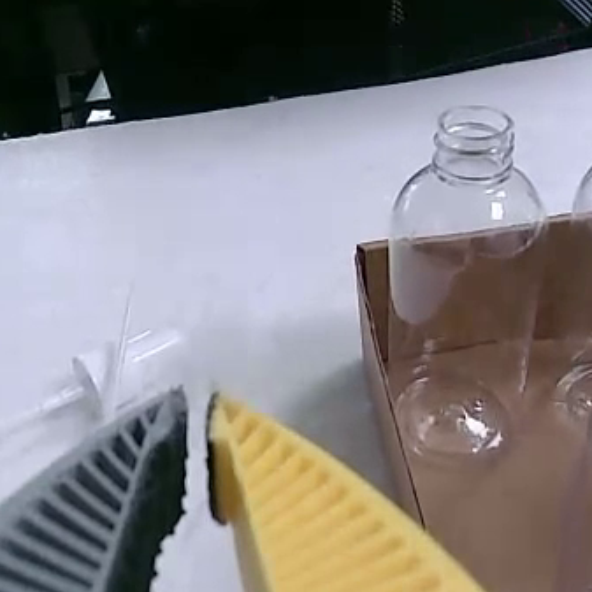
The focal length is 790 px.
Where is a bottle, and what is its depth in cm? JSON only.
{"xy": [468, 216], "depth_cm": 20.9}
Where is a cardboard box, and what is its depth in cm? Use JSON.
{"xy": [496, 512], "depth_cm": 24.3}
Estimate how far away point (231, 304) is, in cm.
33.6
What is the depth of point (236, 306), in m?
0.34
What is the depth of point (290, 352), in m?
0.31
